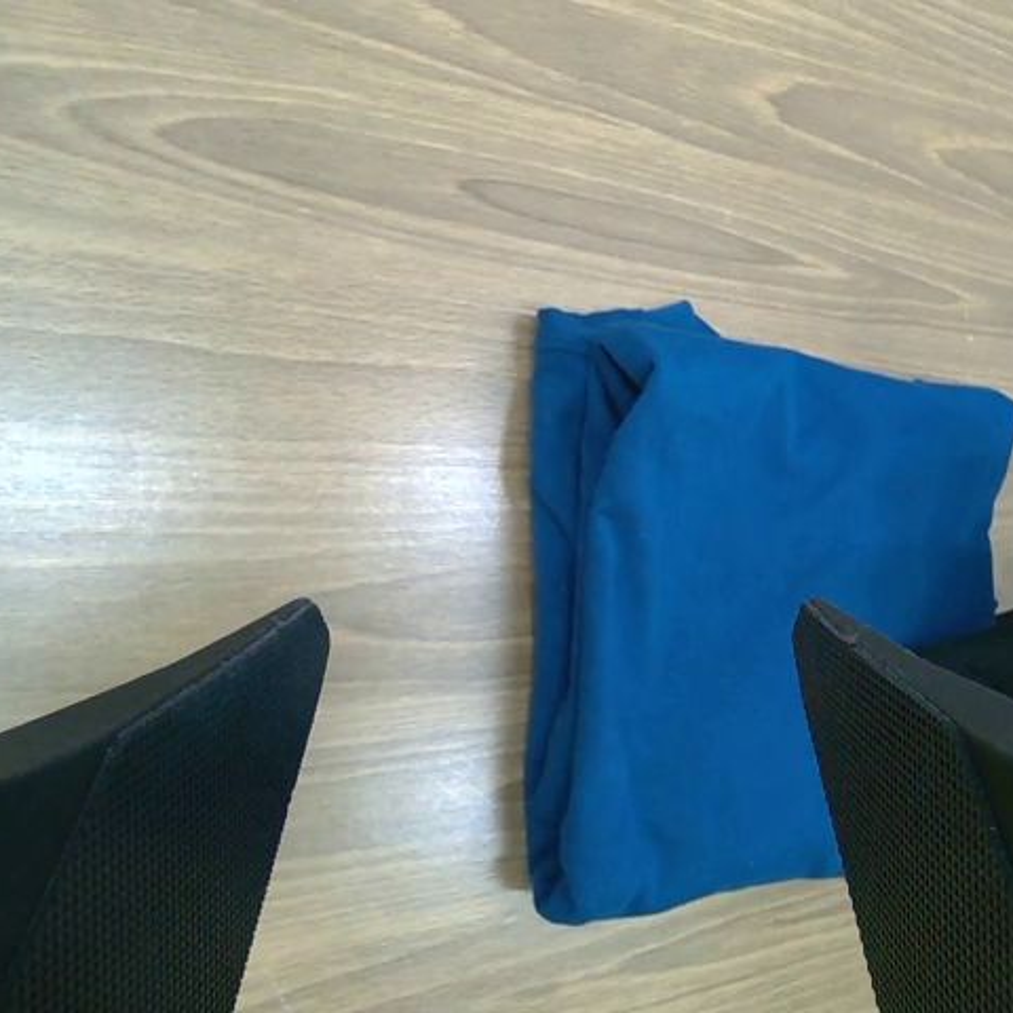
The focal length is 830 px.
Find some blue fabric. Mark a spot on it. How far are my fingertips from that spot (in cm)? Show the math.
Where the fingertips would meet: pixel (554, 621), depth ≈ 14.9 cm
Blue fabric: pixel (722, 484), depth ≈ 31.1 cm
Forward = object depth - fingertip depth = 31.1 - 14.9 = 16.2 cm
Right of the fingertips ≈ 5.6 cm
Down from the fingertips ≈ -3.1 cm
Total distance = √(forward² + right² + down²) = √(16.2² + 5.6² + (-3.1)²) = 17.4 cm
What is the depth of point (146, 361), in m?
0.244
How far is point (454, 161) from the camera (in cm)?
29.2
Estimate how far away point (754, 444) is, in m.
0.317
